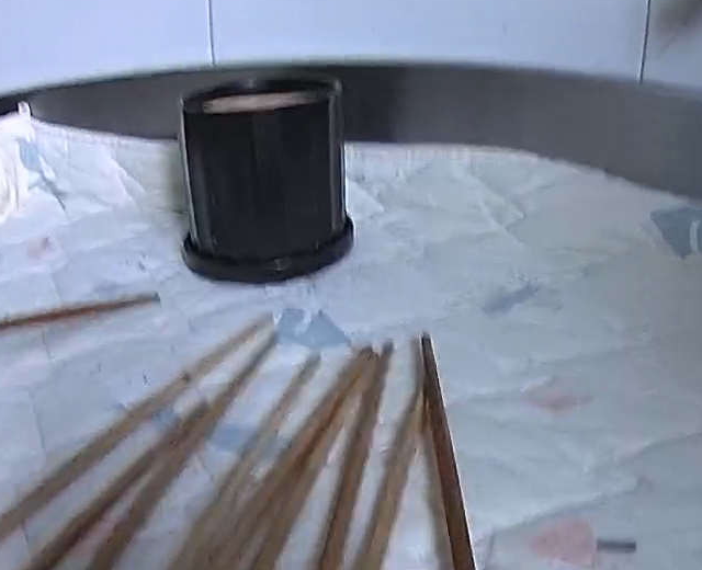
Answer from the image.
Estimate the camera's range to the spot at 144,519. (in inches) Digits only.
9.3

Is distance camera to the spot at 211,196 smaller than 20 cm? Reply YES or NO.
NO

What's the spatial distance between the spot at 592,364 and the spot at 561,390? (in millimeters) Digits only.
29

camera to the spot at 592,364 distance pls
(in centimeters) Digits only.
31.2

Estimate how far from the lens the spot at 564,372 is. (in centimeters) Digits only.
30.7

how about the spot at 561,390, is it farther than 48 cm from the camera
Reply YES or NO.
NO

